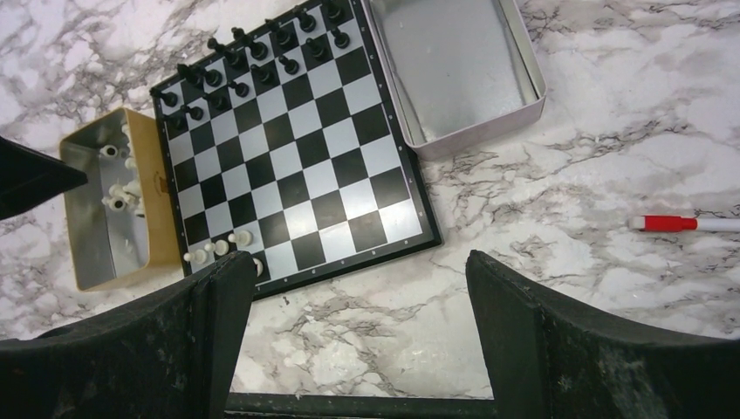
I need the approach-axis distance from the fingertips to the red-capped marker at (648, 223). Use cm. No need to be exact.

9 centimetres from the fingertips.

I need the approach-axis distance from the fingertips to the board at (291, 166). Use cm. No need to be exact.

20 centimetres from the fingertips.

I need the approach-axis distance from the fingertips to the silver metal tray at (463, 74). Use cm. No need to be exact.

24 centimetres from the fingertips.

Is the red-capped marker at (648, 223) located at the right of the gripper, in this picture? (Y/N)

Y

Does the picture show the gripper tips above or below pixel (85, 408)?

In the picture, the gripper tips are above pixel (85, 408).

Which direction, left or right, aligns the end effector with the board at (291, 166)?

Easy: left.

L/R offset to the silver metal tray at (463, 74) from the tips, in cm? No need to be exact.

From here, 9 centimetres to the right.

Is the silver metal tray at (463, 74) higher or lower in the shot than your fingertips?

The silver metal tray at (463, 74) is higher in the shot.

